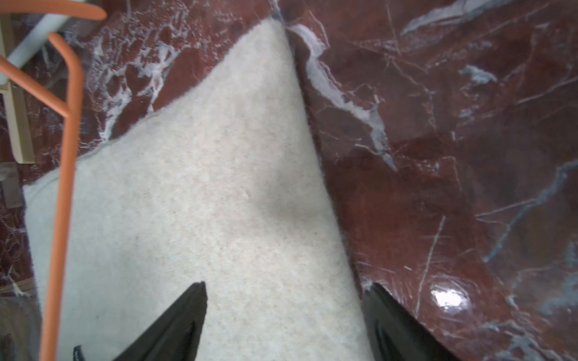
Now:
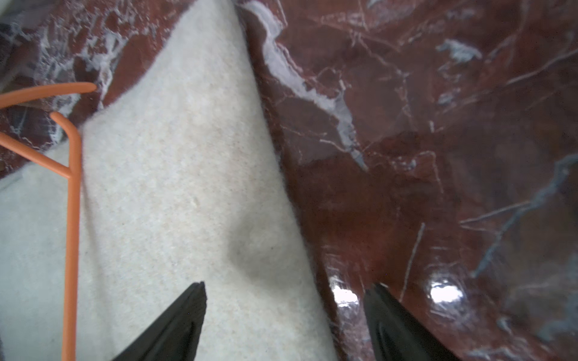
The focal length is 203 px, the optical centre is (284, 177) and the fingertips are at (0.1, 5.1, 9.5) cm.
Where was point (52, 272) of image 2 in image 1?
[101, 255]
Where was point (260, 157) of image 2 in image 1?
[307, 157]
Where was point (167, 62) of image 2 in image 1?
[226, 75]
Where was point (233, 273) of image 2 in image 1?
[278, 255]
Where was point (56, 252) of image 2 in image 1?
[107, 237]
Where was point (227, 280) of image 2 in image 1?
[272, 261]
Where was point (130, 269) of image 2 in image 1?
[179, 252]
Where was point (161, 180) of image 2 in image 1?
[214, 174]
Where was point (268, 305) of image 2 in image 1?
[311, 281]
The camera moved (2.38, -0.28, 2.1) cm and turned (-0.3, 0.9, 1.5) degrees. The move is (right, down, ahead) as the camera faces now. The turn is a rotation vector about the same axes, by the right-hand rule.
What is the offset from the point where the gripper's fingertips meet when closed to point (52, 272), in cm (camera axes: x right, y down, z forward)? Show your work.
In image 1: (101, 255)
Lens distortion: small
Without the rotation = (101, 255) rotated by (0.3, -0.9, -1.5) degrees = (98, 260)
Parallax in x = 98 − 52 = 46 px
Pixels from centre = 98 − 284 = -186 px
Depth = (focal length × move right − pixels from centre × move ahead) / parallax = (203 × 2.38 − (-186) × 2.1) / 46 = (483.14 − (-390.6)) / 46 = 873.74 / 46 = 19.0 cm
Right of the camera ≈ -21.8 cm
Down from the camera ≈ 8.3 cm
Offset = (right, down, depth) − fingertips = (-21.8, 8.3, 19.0) − (0.1, 5.1, 9.5) = (-21.9, 3.2, 9.5) cm
Would closing now pinch that exact spot? no
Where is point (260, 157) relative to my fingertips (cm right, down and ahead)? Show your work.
In image 1: (307, 157)
Lens distortion: small
Without the rotation = (307, 157) rotated by (0.3, -0.9, -1.5) degrees = (303, 155)
Parallax in x = 303 − 260 = 43 px
Pixels from centre = 303 − 284 = 19 px
Depth = (focal length × move right − pixels from centre × move ahead) / parallax = (203 × 2.38 − 19 × 2.1) / 43 = (483.14 − 39.9) / 43 = 443.24 / 43 = 10.3 cm
Right of the camera = (x − centre x) × depth / focal length = (260 − 284) × 10.3 / 203 = -1.2 cm
Down from the camera = (y − centre y) × depth / focal length = (157 − 177) × 10.3 / 203 = -1.0 cm
Offset = (right, down, depth) − fingertips = (-1.2, -1.0, 10.3) − (0.1, 5.1, 9.5) = (-1.3, -6.1, 0.8) cm
Would closing now pinch that exact spot? no
